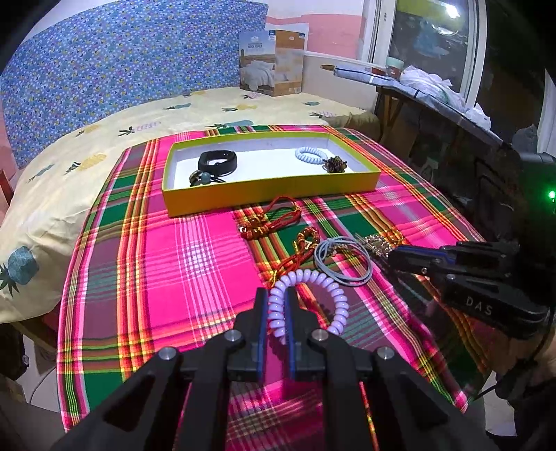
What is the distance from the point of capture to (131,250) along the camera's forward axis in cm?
17.2

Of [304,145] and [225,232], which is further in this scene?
[304,145]

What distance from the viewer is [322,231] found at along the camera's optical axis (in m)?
0.22

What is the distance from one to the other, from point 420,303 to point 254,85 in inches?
65.00

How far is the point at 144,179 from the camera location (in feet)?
0.86

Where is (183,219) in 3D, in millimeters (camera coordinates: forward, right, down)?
(210, -96, -19)

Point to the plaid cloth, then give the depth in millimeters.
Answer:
(167, 264), 169 millimeters

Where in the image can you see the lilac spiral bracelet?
(313, 298)

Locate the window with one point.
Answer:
[434,42]

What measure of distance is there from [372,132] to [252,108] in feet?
2.31

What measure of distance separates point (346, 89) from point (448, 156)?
83.3 centimetres

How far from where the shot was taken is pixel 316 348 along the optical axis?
0.07m

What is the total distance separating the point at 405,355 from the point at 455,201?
717 millimetres

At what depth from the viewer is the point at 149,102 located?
3.225 feet

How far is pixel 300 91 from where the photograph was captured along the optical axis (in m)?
1.34

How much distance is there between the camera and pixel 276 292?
13.1cm

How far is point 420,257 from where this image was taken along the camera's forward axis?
0.14 metres

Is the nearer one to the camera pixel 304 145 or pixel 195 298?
pixel 195 298

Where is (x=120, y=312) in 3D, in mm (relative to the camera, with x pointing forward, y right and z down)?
(130, -123, 59)

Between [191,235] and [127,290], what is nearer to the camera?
[127,290]
